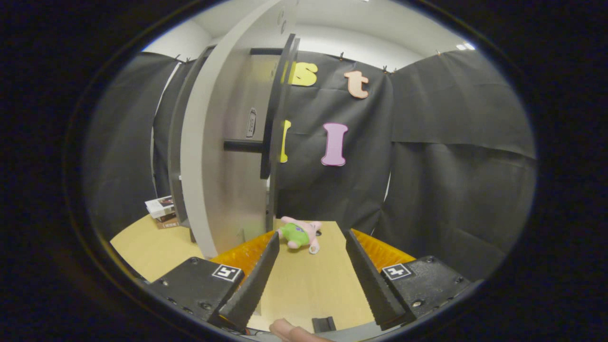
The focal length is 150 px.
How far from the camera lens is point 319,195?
1076 mm

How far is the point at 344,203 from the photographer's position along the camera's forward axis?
43.23 inches

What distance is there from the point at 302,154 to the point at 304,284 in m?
0.84

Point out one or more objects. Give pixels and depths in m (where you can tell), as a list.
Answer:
- small dark clip (324, 324)
- cabinet door (223, 166)
- dark bar (243, 146)
- soft toy (300, 233): 0.632 m
- dark inner panel (278, 109)

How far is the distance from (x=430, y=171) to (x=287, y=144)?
2.928 ft

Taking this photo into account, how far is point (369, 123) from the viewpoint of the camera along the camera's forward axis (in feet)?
3.16

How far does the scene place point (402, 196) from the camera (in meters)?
0.87

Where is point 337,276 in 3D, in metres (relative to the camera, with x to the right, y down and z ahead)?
(0.113, 0.461, 0.453)

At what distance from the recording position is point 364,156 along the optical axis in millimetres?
1016

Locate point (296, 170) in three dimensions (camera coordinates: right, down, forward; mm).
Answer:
(-81, -23, 1015)

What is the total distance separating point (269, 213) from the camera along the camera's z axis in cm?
47.9

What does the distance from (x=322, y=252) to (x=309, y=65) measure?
4.362ft

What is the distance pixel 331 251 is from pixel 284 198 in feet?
1.81

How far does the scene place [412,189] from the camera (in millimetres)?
784

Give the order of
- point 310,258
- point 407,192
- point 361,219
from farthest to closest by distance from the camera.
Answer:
point 361,219, point 407,192, point 310,258

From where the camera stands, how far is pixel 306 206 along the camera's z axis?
1092 millimetres

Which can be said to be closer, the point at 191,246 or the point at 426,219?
the point at 191,246

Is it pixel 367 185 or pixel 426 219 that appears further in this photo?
pixel 367 185
